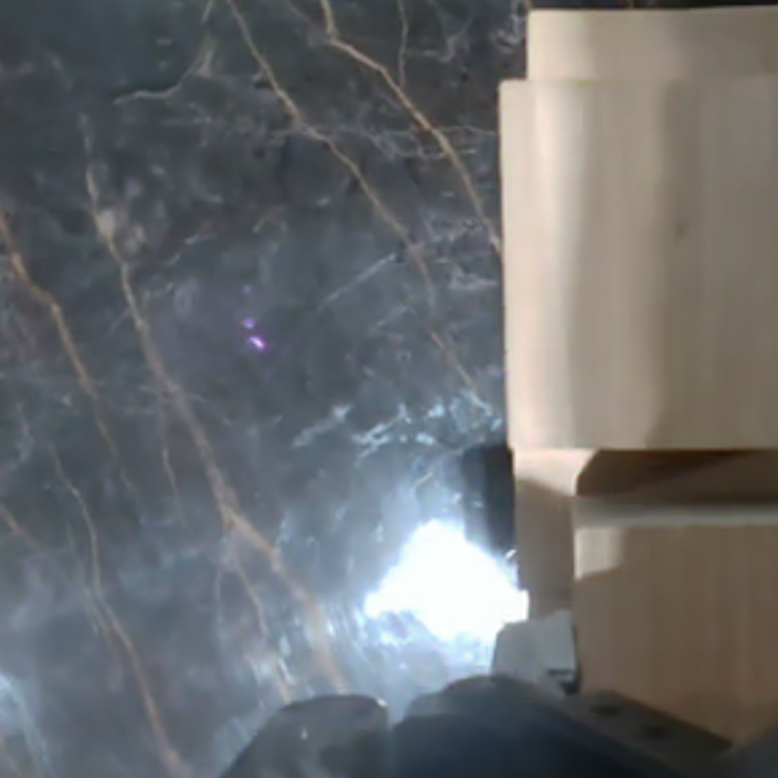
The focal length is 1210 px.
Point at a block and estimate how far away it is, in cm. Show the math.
Position in the image: (688, 293)
Edge pixels: (681, 81), (689, 449)
Span in the image = √((689 − 681)² + (449 − 81)²) = 368 px
Real span ≈ 5.9 cm
Distance = focal length × real span ÷ span in the image = 1210 × 5.9 ÷ 368 = 19.4 cm
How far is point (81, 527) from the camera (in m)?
0.31
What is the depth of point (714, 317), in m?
0.19
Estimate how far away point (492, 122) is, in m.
0.31
